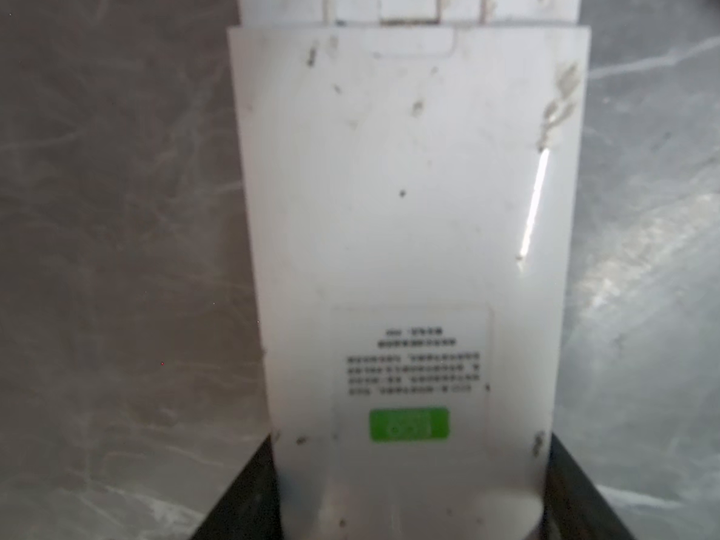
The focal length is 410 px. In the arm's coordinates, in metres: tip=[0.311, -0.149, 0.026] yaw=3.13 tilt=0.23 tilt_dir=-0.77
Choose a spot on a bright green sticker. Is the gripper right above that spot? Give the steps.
Bright green sticker: pixel (409, 423)
Where the gripper would land: (409, 457)
Error right in the image ≈ 0.003 m
Error up in the image ≈ 0.022 m
Image right, in the arm's axes = (cos(yaw), sin(yaw)) = (cos(3.13), sin(3.13)) = (-1.000, 0.012)
Image up, in the arm's axes = (-sin(yaw), cos(yaw)) = (-0.012, -1.000)
Move = error right × image right + error up × image up = 0.003 × (-1.000, 0.012) + 0.022 × (-0.012, -1.000) = (-0.003, -0.022) m
Target = tip + move = (0.311, -0.149) + (-0.003, -0.022) = (0.308, -0.171) m
Distance to move = √((-0.003)² + (-0.022)²) = 0.022 m
Lined up (within 0.02 m)? 0.022 ≥ 0.02, so no
